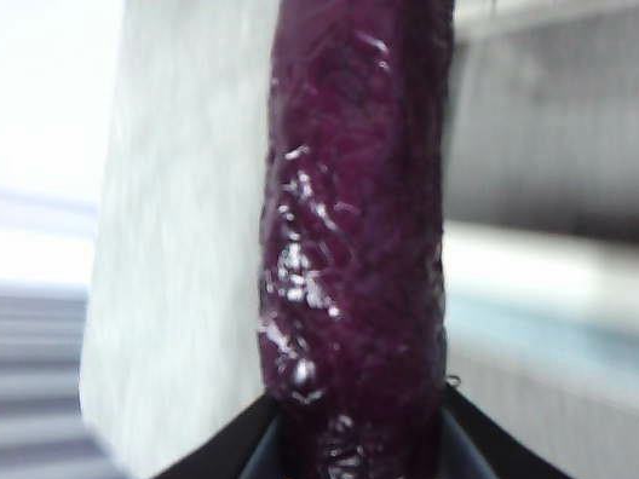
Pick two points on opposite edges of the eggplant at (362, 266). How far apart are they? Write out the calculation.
Actual size ≈ 3.4 cm
Endpoints: (262, 264), (442, 268)
Size in the image = √((442 - 262)² + (268 - 264)²) = 180 px
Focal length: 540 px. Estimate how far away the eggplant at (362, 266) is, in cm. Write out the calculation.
Distance from the camera = focal length × actual size / size in the image = 540 × 3.4 / 180 = 10.2 cm
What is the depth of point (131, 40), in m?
0.679
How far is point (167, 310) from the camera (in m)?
0.556
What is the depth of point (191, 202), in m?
0.528
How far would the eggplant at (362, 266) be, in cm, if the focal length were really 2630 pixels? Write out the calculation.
Distance from the camera = focal length × actual size / size in the image = 2630 × 3.4 / 180 = 49.7 cm
